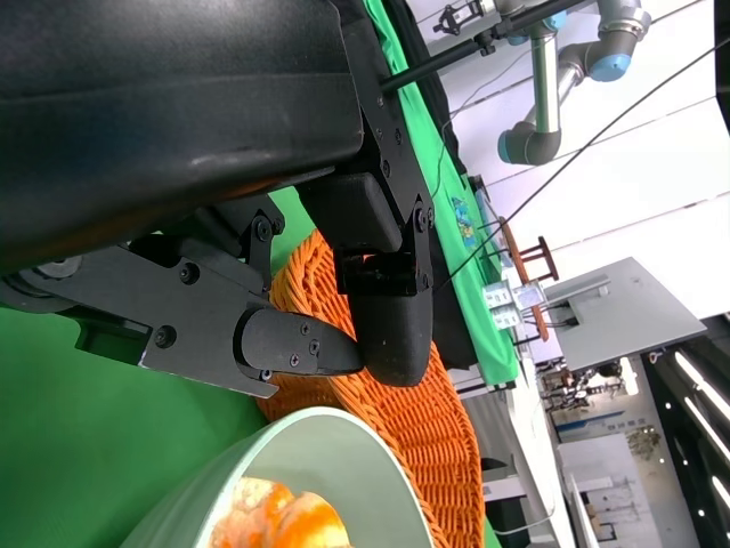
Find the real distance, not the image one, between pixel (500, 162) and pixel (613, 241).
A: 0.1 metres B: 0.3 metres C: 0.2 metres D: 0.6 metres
D
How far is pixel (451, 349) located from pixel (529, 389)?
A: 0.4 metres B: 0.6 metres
B
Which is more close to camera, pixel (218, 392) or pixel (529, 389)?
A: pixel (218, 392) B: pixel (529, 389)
A
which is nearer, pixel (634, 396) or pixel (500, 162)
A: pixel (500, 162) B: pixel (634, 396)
A
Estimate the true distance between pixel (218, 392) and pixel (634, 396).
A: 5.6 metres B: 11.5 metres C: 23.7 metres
A
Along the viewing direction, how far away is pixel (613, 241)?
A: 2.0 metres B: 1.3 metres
A
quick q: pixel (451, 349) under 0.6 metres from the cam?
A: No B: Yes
A
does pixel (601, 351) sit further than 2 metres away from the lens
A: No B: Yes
A
